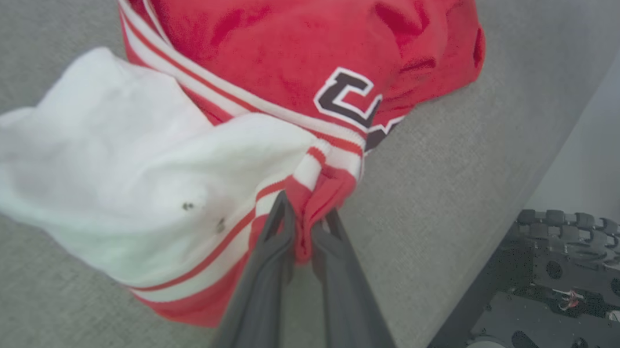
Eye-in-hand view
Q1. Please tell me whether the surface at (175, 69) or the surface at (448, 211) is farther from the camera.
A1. the surface at (448, 211)

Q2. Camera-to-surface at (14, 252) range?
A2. about 5.2 inches

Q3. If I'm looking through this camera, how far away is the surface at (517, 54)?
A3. about 8.5 inches

